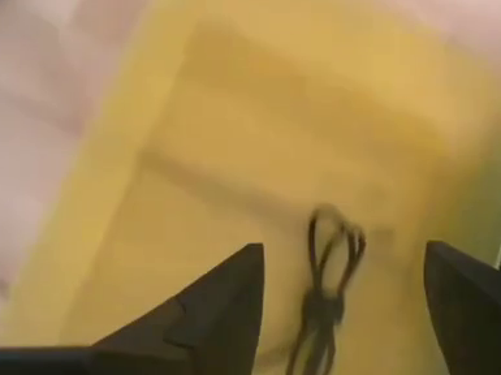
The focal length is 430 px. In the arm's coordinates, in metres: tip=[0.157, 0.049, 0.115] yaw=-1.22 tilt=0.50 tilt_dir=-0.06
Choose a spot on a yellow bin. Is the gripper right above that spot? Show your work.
Yellow bin: pixel (294, 104)
Where the gripper would land: (275, 243)
Error right in the picture ≈ 0.011 m
Error up in the picture ≈ 0.082 m
Picture right, in the arm's axes = (cos(yaw), sin(yaw)) = (cos(-1.22), sin(-1.22)) = (0.344, -0.939)
Picture up, in the arm's axes = (-sin(yaw), cos(yaw)) = (0.939, 0.344)
Move = error right · picture right + error up · picture up = 0.011 · (0.344, -0.939) + 0.082 · (0.939, 0.344) = (0.081, 0.018) m
Target = tip + move = (0.157, 0.049) + (0.081, 0.018) = (0.238, 0.067) m
Distance to move = √(0.081² + 0.018²) = 0.083 m
Lined up (within 0.02 m)? 0.083 ≥ 0.02, so no
